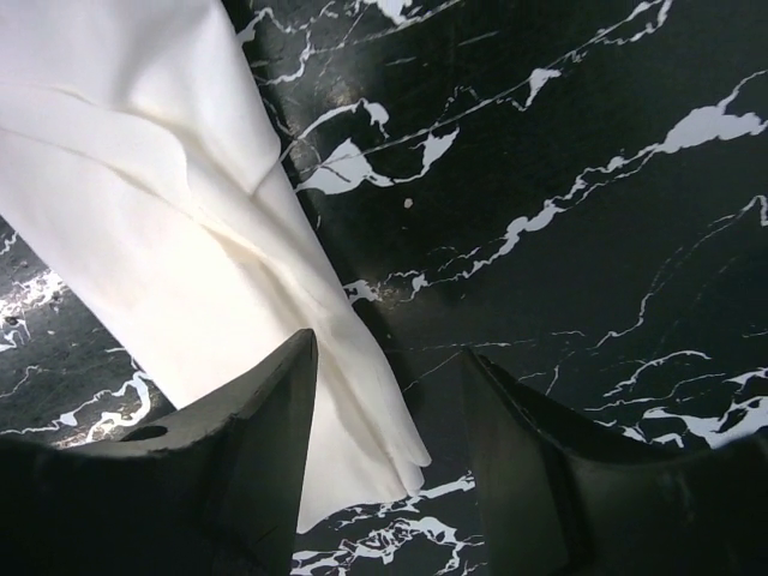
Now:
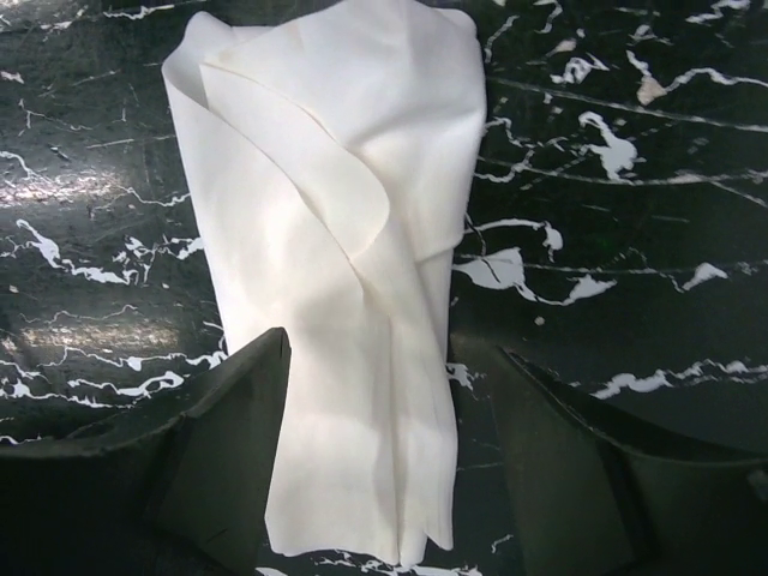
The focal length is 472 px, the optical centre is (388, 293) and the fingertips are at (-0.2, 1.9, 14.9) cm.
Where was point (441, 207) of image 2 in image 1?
[235, 127]
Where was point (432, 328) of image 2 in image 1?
[302, 256]
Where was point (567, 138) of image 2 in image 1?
[334, 2]
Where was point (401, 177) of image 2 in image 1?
[184, 114]
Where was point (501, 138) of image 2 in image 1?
[273, 32]
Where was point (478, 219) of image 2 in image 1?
[298, 127]
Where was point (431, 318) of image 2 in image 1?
[296, 246]
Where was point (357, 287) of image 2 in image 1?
[215, 243]
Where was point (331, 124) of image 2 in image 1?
[86, 91]
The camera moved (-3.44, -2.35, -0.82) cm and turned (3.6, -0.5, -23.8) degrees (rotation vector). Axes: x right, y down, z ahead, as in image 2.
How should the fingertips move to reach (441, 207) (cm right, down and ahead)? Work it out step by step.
Same point in image 1: (235, 127)
Lens distortion: small
Corrected for the turn = (235, 127) rotated by (-3.6, 0.5, 23.8) degrees = (315, 114)
Shift in x = 315 - 441 = -126 px
Pixels from centre = 315 - 388 = -73 px
Depth = (focal length · move right - pixels from centre · move ahead) / shift = (472 · (-3.44) - (-73) · (-0.82)) / (-126) = (-1623.68 - 59.86) / (-126) = -1683.54 / (-126) = 13.4 cm
Right of the camera = (x - centre x) · depth / focal length = (441 - 388) · 13.4 / 472 = 1.5 cm
Down from the camera = (y - centre y) · depth / focal length = (207 - 293) · 13.4 / 472 = -2.4 cm
Offset = (right, down, depth) - fingertips = (1.5, -2.4, 13.4) - (-0.2, 1.9, 14.9) = (1.7, -4.3, -1.5) cm
If I closed now, would that point be between the fingertips? no
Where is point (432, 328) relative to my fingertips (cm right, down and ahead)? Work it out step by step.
Same point in image 1: (302, 256)
Lens distortion: small
Corrected for the turn = (302, 256) rotated by (-3.6, 0.5, 23.8) degrees = (323, 254)
Shift in x = 323 - 432 = -109 px
Pixels from centre = 323 - 388 = -65 px
Depth = (focal length · move right - pixels from centre · move ahead) / shift = (472 · (-3.44) - (-65) · (-0.82)) / (-109) = (-1623.68 - 53.3) / (-109) = -1676.98 / (-109) = 15.4 cm
Right of the camera = (x - centre x) · depth / focal length = (432 - 388) · 15.4 / 472 = 1.4 cm
Down from the camera = (y - centre y) · depth / focal length = (328 - 293) · 15.4 / 472 = 1.1 cm
Offset = (right, down, depth) - fingertips = (1.4, 1.1, 15.4) - (-0.2, 1.9, 14.9) = (1.6, -0.8, 0.5) cm
If I closed now, would that point be between the fingertips? maybe
